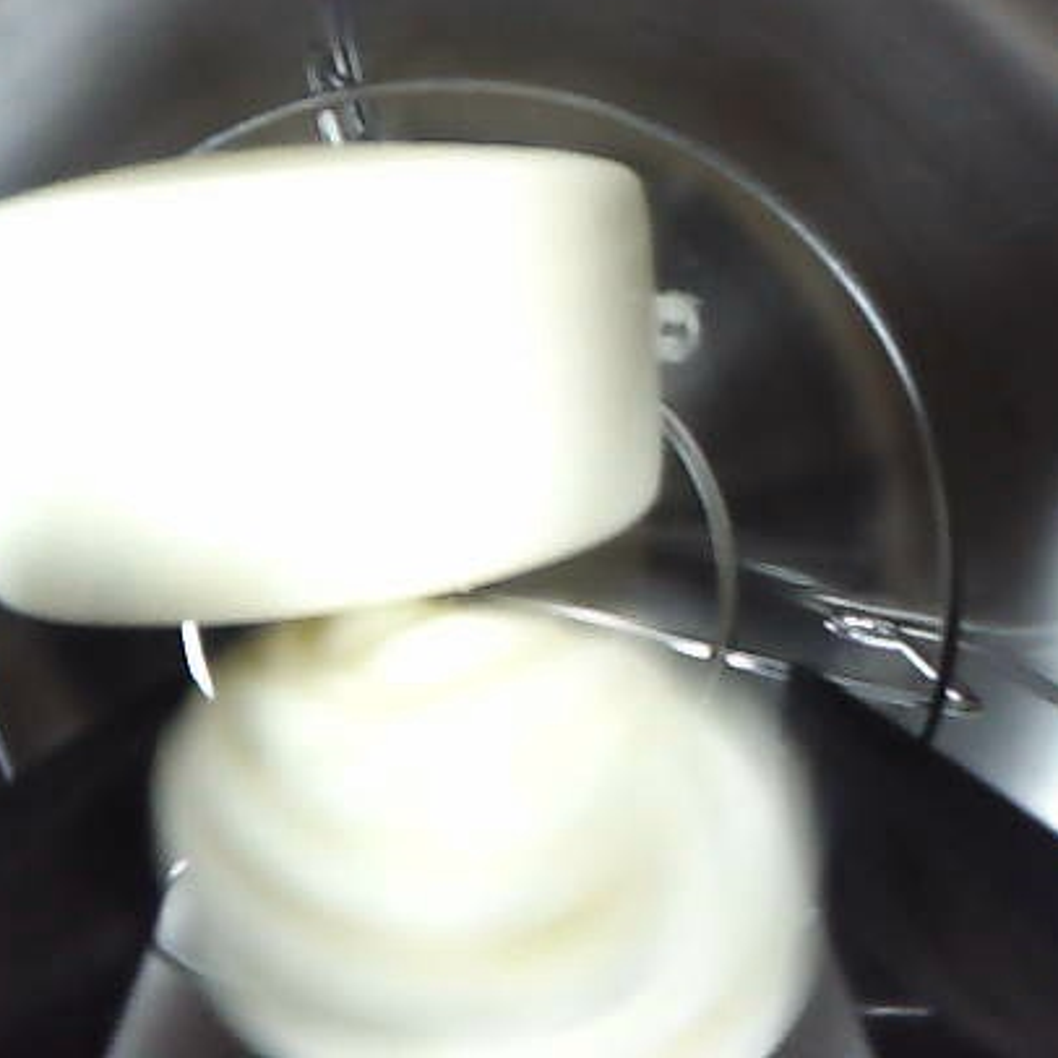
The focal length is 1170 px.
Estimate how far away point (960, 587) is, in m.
0.15
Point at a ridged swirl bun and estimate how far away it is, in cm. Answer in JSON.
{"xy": [483, 853], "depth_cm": 9.9}
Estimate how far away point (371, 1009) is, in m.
0.10
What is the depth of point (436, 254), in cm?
8.5
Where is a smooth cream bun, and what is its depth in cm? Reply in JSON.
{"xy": [290, 384], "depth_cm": 8.4}
